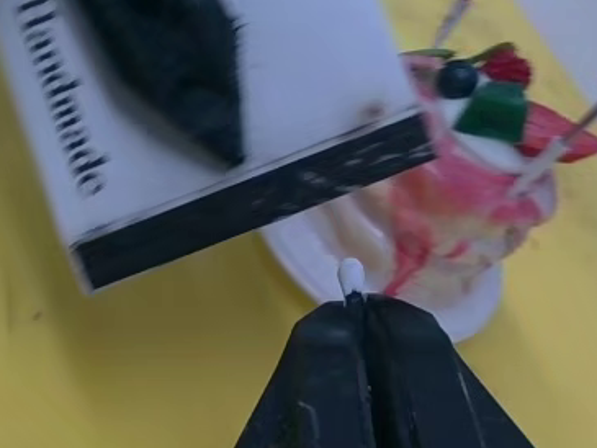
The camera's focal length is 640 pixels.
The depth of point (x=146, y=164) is 5.7 inches.
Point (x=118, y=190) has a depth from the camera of 5.7 inches.
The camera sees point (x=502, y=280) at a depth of 11.6 inches.
